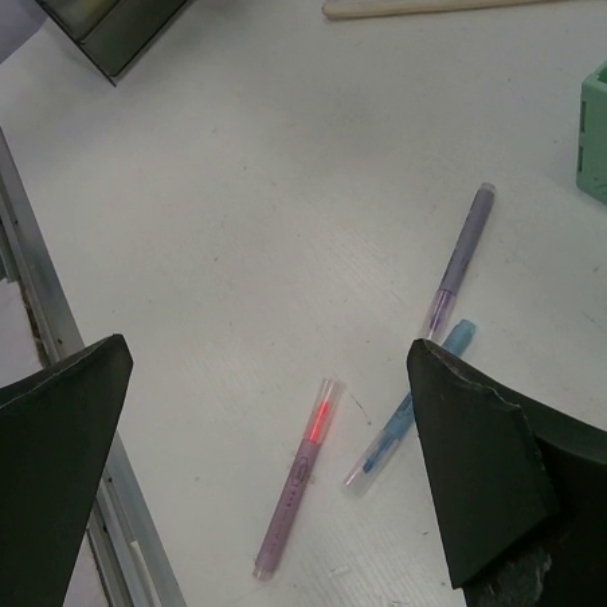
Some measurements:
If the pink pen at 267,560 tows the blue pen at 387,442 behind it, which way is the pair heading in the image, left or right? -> left
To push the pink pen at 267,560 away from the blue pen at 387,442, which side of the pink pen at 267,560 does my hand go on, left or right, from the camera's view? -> right
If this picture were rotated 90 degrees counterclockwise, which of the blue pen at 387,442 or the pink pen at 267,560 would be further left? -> the blue pen
